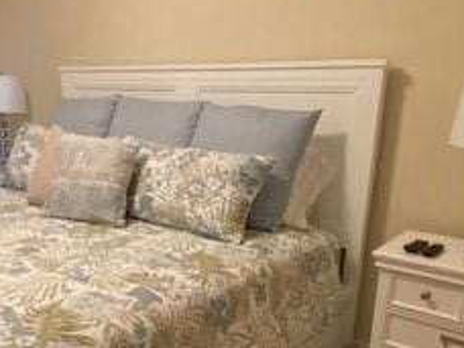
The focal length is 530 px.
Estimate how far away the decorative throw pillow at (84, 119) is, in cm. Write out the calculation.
Opposite edges: (53, 116), (113, 116)
Physical span ~ 30.7 cm
Apparent span = 113 - 53 = 60 px
Depth = focal length * physical span / apparent span = 530 * 30.7 / 60 = 271.2 cm
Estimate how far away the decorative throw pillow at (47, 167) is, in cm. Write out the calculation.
Opposite edges: (55, 127), (33, 205)
Physical span ~ 36.6 cm
Apparent span = sqrt((55 - 33)**2 + (205 - 127)**2) = 81 px
Depth = focal length * physical span / apparent span = 530 * 36.6 / 81 = 239.5 cm
